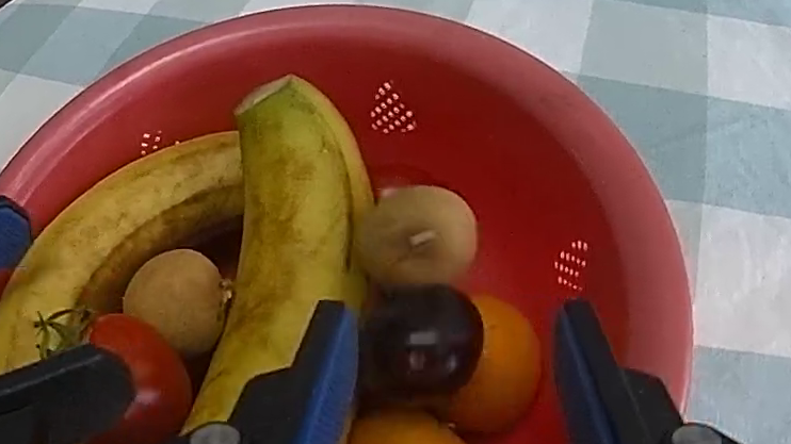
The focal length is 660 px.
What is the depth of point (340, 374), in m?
0.10
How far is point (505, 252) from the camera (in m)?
0.19
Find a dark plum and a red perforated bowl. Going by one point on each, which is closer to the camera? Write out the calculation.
Dark plum: pixel (423, 342), depth ≈ 13.3 cm
Red perforated bowl: pixel (588, 150), depth ≈ 15.9 cm
Compare the depths: 13.3 < 15.9
Answer: dark plum
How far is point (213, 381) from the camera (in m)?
0.13
